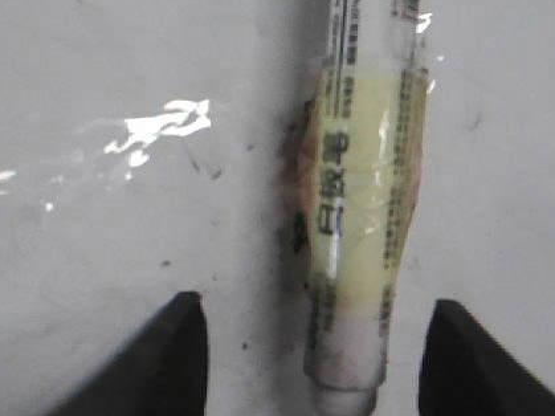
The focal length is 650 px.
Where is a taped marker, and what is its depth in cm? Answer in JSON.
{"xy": [364, 179], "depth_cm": 11.2}
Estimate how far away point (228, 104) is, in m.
0.127
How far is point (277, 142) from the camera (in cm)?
13.3
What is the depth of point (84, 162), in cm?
11.4
